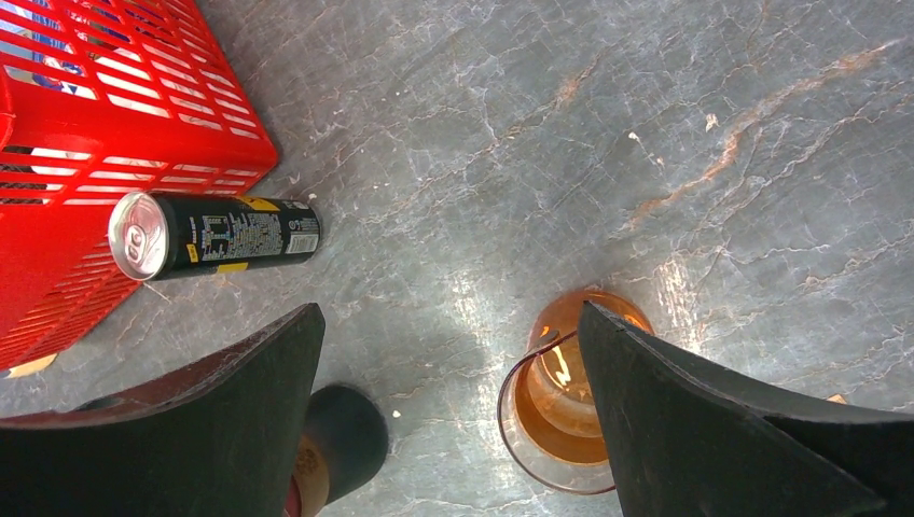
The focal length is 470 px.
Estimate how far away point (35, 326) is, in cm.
42.4
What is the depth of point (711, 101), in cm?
29.9
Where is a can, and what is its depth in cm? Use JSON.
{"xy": [179, 234], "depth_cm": 27.9}
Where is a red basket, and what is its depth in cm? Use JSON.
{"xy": [128, 117], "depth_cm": 27.0}
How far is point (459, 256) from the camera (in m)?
0.367
